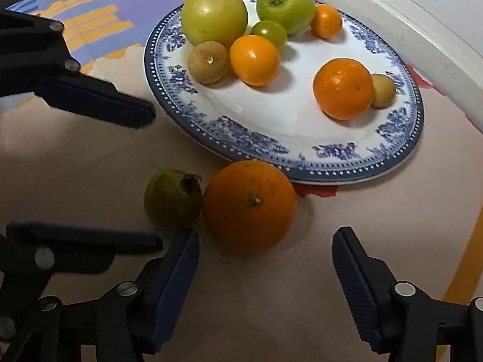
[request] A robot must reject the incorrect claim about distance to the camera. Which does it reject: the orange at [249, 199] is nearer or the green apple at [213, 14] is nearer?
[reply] the green apple is nearer
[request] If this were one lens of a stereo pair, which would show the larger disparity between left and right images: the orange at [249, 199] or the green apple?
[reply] the orange
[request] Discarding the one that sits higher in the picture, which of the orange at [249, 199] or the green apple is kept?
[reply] the orange
